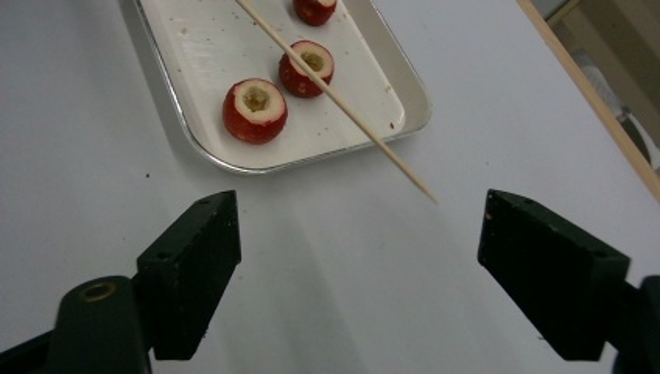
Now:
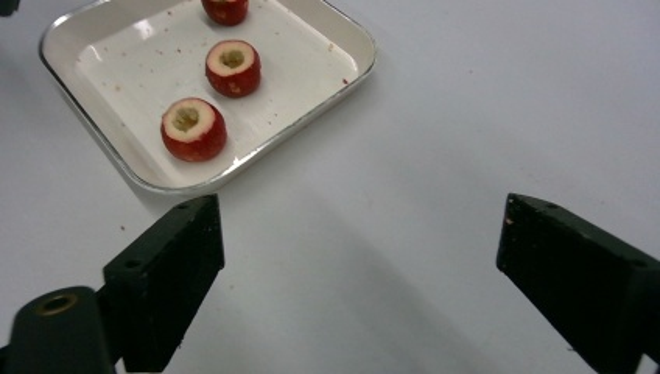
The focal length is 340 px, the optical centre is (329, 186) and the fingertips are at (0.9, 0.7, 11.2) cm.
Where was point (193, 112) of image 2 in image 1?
[262, 94]
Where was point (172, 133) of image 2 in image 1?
[239, 106]
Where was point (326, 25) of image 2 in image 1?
[392, 68]
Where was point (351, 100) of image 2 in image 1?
[391, 145]
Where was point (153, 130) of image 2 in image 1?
[209, 90]
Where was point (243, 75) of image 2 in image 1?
[317, 81]
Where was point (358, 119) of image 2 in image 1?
[392, 165]
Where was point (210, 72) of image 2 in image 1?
[288, 64]
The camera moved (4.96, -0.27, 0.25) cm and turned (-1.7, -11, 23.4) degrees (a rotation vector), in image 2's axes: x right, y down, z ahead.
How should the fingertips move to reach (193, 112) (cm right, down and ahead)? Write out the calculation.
Match in image 1: (262, 94)
Lens distortion: small
Without the rotation = (262, 94) rotated by (1.7, 11, -23.4) degrees = (294, 107)
Shift in x = 294 - 193 = 101 px
Pixels from centre = 294 - 329 = -35 px
Depth = (focal length * move right - pixels from centre * move ahead) / shift = (340 * 4.96 - (-35) * 0.25) / 101 = (1686.4 - (-8.75)) / 101 = 1695.15 / 101 = 16.8 cm
Right of the camera = (x - centre x) * depth / focal length = (193 - 329) * 16.8 / 340 = -6.7 cm
Down from the camera = (y - centre y) * depth / focal length = (112 - 186) * 16.8 / 340 = -3.7 cm
From the fingertips = (right, down, depth) - fingertips = (-6.7, -3.7, 16.8) - (0.9, 0.7, 11.2) = (-7.6, -4.4, 5.6) cm
Would closing now pinch that exact spot? no
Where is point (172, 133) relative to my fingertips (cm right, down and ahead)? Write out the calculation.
Match in image 1: (239, 106)
Lens distortion: small
Without the rotation = (239, 106) rotated by (1.7, 11, -23.4) degrees = (279, 127)
Shift in x = 279 - 172 = 107 px
Pixels from centre = 279 - 329 = -50 px
Depth = (focal length * move right - pixels from centre * move ahead) / shift = (340 * 4.96 - (-50) * 0.25) / 107 = (1686.4 - (-12.5)) / 107 = 1698.9 / 107 = 15.9 cm
Right of the camera = (x - centre x) * depth / focal length = (172 - 329) * 15.9 / 340 = -7.3 cm
Down from the camera = (y - centre y) * depth / focal length = (133 - 186) * 15.9 / 340 = -2.5 cm
From the fingertips = (right, down, depth) - fingertips = (-7.3, -2.5, 15.9) - (0.9, 0.7, 11.2) = (-8.2, -3.2, 4.7) cm
Would closing now pinch that exact spot? no
